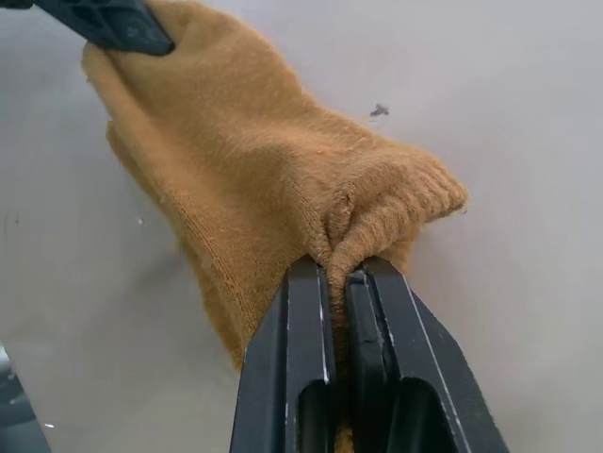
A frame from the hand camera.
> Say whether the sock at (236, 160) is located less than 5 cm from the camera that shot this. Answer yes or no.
No
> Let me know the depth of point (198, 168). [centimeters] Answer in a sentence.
That's 12.9 cm.
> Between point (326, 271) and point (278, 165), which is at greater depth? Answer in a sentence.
Point (278, 165) is further.
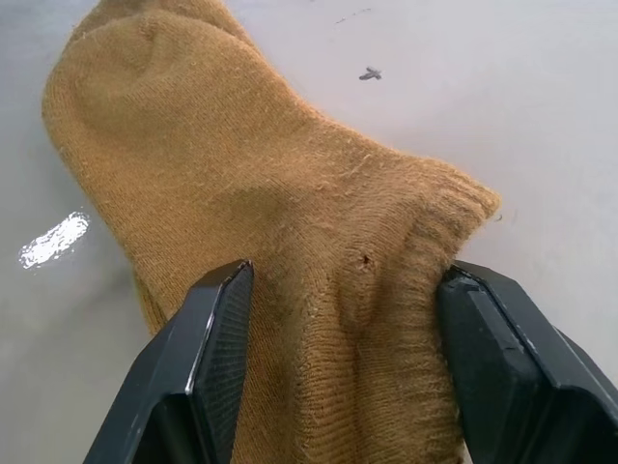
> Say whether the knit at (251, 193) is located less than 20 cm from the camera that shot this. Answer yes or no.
Yes
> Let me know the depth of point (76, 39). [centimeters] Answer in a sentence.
That's 14.6 cm.
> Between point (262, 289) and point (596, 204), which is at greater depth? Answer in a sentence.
Point (596, 204) is further.
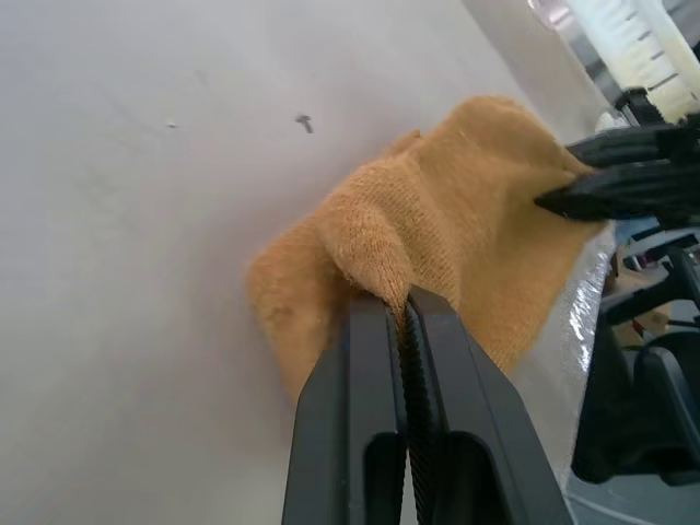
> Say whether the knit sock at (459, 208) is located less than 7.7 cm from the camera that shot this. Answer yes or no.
No
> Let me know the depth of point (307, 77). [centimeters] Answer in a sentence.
That's 18.0 cm.
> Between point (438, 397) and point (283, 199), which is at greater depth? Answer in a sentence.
Point (283, 199) is further.
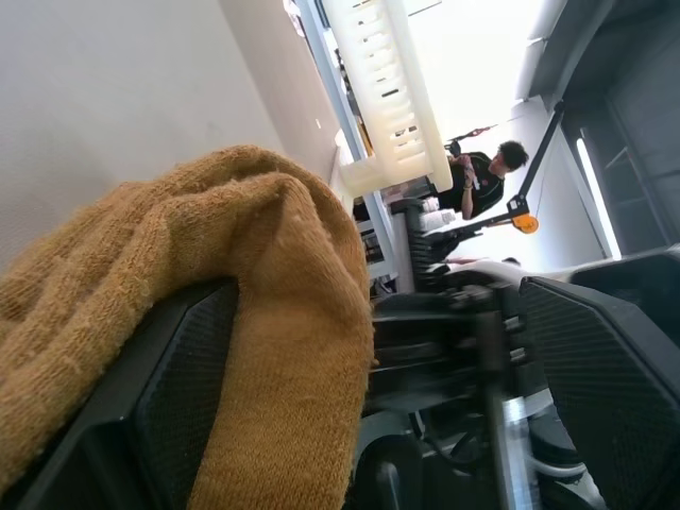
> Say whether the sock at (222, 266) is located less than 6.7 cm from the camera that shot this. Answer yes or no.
No
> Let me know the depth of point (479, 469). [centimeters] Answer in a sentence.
That's 13.5 cm.
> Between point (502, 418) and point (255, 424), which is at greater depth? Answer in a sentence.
Point (502, 418) is further.
